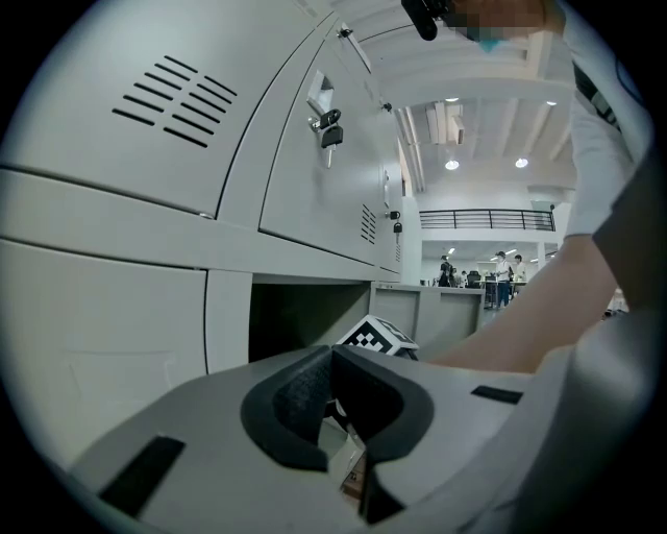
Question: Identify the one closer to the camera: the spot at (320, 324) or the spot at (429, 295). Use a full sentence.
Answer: Of the spot at (320, 324) and the spot at (429, 295), the lower depth value goes to the spot at (429, 295).

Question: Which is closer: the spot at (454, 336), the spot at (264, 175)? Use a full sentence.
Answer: Weighing the spot at (454, 336) against the spot at (264, 175) for camera distance, the nearer is the spot at (264, 175).

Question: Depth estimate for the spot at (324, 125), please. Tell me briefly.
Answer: The spot at (324, 125) sits 13.3 centimeters from the camera.

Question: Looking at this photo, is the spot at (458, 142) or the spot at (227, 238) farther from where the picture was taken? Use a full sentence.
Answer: Ranking the spot at (458, 142) and the spot at (227, 238) by depth, the farther comes out as the spot at (458, 142).

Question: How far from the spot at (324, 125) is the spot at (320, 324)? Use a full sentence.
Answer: The straight-line distance between the spot at (320, 324) and the spot at (324, 125) is 39.1 centimeters.

